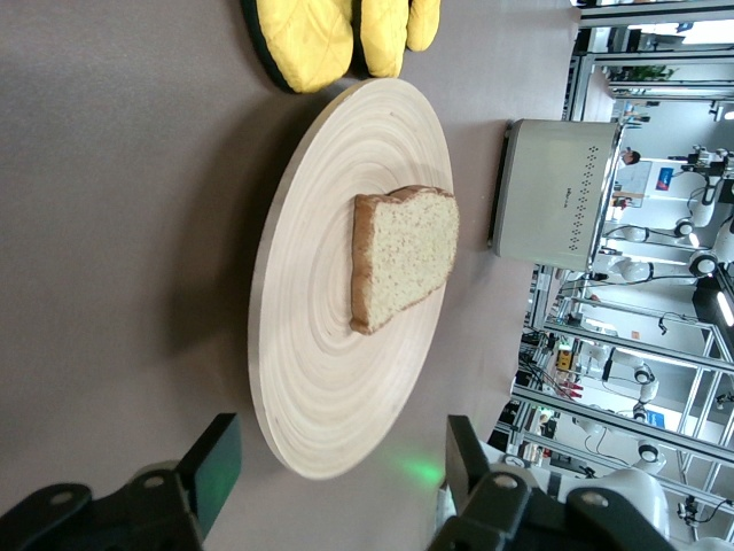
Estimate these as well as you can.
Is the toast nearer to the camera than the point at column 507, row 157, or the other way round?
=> the toast
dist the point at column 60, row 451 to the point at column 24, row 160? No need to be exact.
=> around 12 cm
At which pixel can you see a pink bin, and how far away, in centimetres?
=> I don't see any pink bin in this image.
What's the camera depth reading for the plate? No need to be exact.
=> around 33 cm
